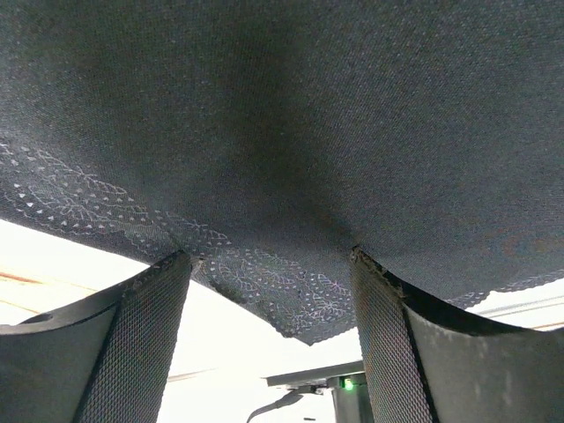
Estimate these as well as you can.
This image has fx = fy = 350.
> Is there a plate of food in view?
No, there is no plate of food in view.
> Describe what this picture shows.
A dark cloth with a decorative stitched or printed border lies over a pale surface, with two dark gripper fingers at the bottom and a black object with a small green light between them.
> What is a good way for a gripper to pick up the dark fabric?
Pinch it gently by an edge.
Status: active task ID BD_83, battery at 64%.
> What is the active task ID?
The active task ID is BD_83.
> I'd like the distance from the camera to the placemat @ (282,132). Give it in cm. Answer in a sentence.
Looking through the camera, the placemat @ (282,132) is about 9cm away.
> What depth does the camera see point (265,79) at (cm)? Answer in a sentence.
By my estimate, point (265,79) is 8cm from the camera.
